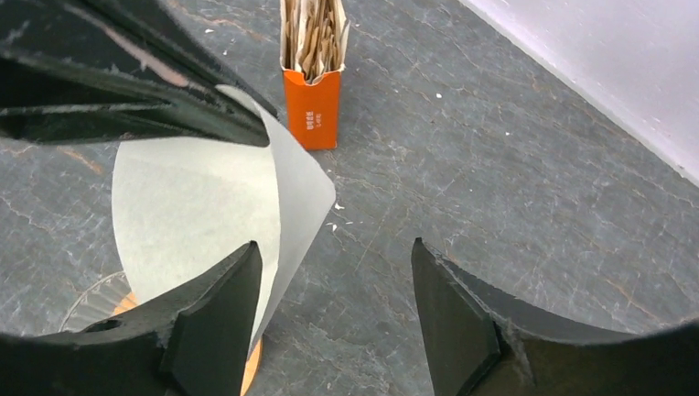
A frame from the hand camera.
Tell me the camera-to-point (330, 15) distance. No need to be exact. about 0.40 m
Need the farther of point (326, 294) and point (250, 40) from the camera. point (250, 40)
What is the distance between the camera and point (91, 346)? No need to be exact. about 0.05 m
